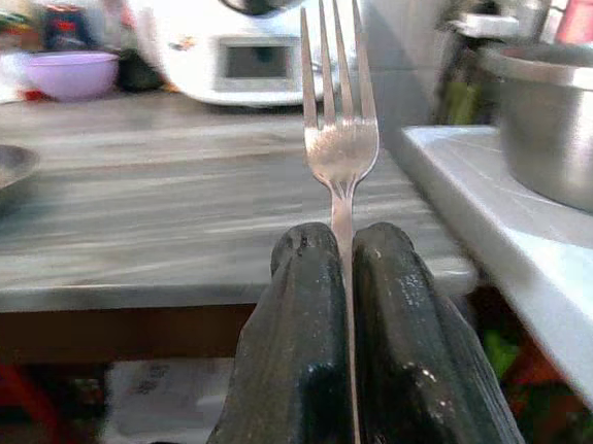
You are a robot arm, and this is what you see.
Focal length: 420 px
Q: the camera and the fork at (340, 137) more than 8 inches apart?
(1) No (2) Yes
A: 1
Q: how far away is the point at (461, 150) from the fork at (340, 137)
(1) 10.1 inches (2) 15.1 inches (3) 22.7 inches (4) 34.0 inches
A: 2
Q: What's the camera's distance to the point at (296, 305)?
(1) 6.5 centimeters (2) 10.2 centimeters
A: 1
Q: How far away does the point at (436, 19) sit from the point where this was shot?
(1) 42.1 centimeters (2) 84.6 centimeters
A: 2
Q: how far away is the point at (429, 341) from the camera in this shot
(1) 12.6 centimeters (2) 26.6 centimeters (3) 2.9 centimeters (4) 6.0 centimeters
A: 4
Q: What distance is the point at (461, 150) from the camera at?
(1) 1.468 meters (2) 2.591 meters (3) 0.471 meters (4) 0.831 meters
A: 3
